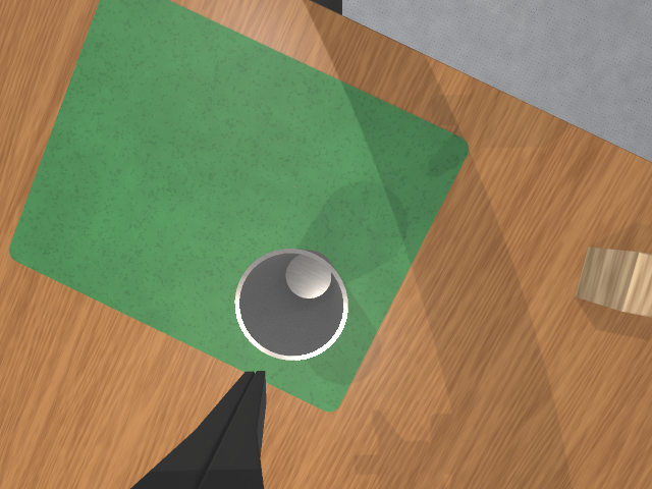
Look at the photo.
Input: Which is closer to where the photo was taken from, the block at 617,280 or the point at 457,393?
Output: block at 617,280
Input: Which is closer to where the photo was taken from, the cup at 291,304 or the point at 282,414?
Output: cup at 291,304
Input: Could you estimate how far the point at 574,354 is from the camera? Answer in cm. Just the number.
Output: 29.9
Input: More than 10 centimeters between the camera and the point at 625,375? (Y/N)
Output: Y
Input: is the point at 193,351 closer than 70 centimeters to the camera
(Y/N)
Output: Y
